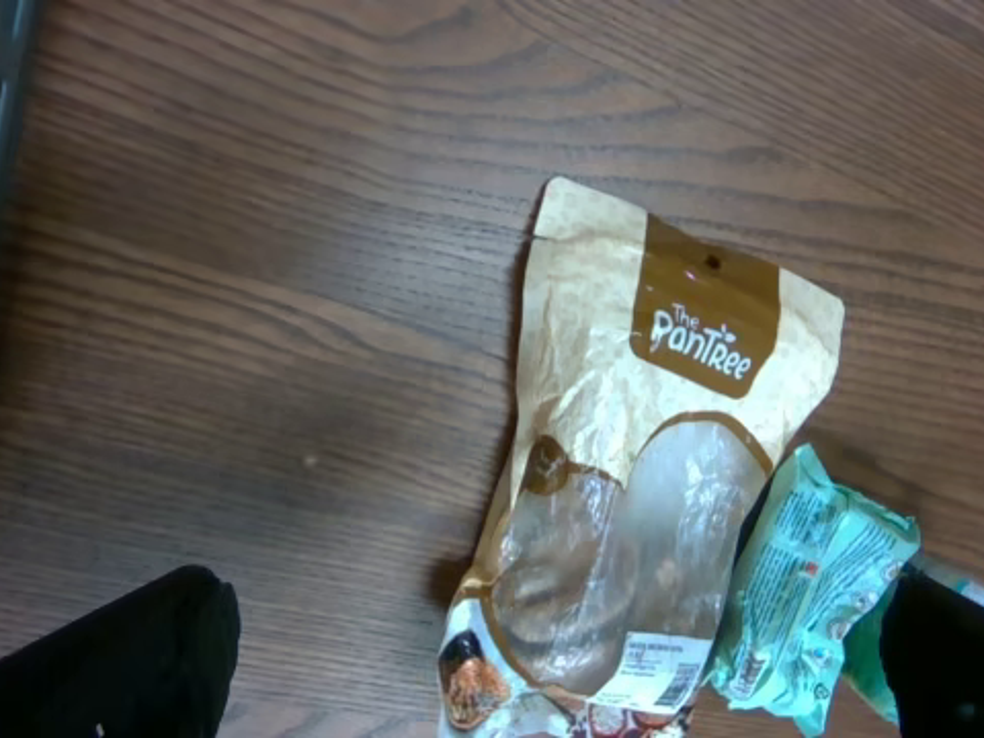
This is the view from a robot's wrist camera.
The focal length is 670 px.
<question>Give the fingertip-relative position of the white printed label @ [659, 675], gripper frame.</question>
<answer>Right 0.045 m, down 0.160 m, forward 0.118 m.</answer>
<question>Give the lateral move that would center the gripper on the teal packet @ [831, 546].</question>
<answer>Right 0.126 m.</answer>
<question>How far must you still advance to be level with the teal packet @ [831, 546]?</question>
<answer>0.161 m.</answer>
